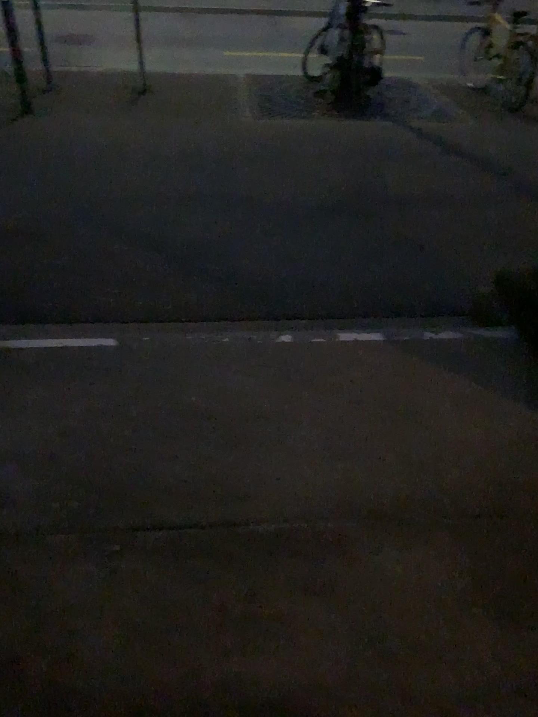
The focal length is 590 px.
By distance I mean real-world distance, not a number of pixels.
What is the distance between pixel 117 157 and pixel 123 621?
13.1 feet

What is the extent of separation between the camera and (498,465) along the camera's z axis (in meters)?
1.84

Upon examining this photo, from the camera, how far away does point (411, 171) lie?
461 cm

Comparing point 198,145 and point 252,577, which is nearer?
point 252,577

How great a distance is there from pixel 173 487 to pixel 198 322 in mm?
1049

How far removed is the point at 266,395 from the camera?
82.2 inches

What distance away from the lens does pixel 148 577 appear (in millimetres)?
1496

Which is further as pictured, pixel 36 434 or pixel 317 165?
pixel 317 165

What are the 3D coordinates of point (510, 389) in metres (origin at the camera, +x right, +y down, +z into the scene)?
(0.88, 0.14, 2.15)

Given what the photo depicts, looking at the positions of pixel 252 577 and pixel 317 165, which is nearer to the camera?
pixel 252 577

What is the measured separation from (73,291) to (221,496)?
65.0 inches

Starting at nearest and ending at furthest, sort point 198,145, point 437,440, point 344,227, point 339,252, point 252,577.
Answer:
point 252,577
point 437,440
point 339,252
point 344,227
point 198,145

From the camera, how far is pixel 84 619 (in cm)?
140

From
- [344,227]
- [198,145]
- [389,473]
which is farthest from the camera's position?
[198,145]

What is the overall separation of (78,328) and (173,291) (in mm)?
632

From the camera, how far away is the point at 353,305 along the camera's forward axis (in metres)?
2.88

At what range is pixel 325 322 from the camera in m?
2.56

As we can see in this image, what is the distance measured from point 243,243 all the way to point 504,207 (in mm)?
1877

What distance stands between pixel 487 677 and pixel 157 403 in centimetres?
126

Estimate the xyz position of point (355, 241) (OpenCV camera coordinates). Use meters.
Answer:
(0.52, -0.65, 3.53)

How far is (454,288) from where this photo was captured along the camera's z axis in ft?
10.1

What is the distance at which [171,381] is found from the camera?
214cm

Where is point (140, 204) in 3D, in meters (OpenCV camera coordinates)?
(-0.83, -0.95, 3.86)
